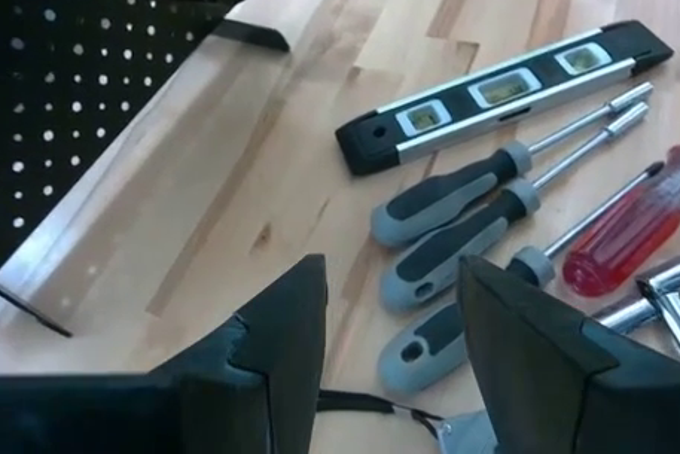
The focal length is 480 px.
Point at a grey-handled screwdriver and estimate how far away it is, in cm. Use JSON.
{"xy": [432, 201], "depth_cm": 26.7}
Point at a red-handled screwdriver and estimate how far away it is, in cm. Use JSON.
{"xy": [637, 225], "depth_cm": 24.4}
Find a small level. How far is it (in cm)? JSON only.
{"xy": [569, 69], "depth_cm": 32.0}
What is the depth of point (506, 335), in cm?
7.9
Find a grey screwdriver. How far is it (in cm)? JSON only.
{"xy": [420, 276], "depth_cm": 24.4}
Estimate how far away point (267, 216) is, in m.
0.310
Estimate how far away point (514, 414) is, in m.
0.079
